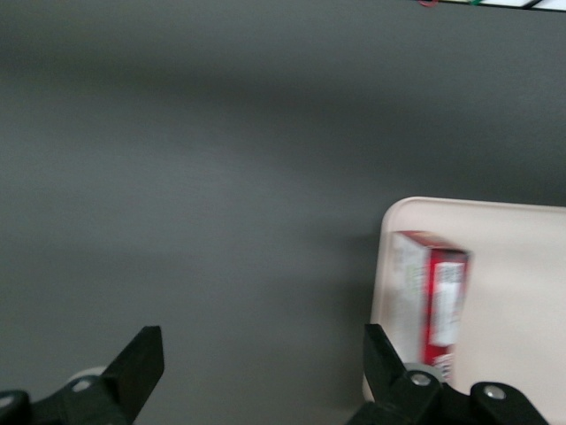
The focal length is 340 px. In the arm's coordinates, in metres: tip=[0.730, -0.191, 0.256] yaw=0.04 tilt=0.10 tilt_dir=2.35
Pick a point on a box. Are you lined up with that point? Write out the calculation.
Box: pixel (431, 265)
Spot straight below the gripper: (288, 241)
Offset right in the picture ~ 0.138 m
Offset up in the picture ~ -0.010 m
Picture right, in the arm's axes = (cos(yaw), sin(yaw)) = (cos(0.04), sin(0.04)) = (0.999, 0.040)
Picture up, in the arm's axes = (-sin(yaw), cos(yaw)) = (-0.040, 0.999)
Move = offset right * picture right + offset up * picture up = 0.138 * (0.999, 0.040) + (-0.010) * (-0.040, 0.999) = (0.138, -0.004) m
New position = tip + move = (0.730, -0.191) + (0.138, -0.004) = (0.868, -0.195) m
Distance to move = sqrt(0.138**2 + (-0.004)**2) = 0.138 m
Lined up (within 0.02 m)? 0.138 >= 0.02, so no
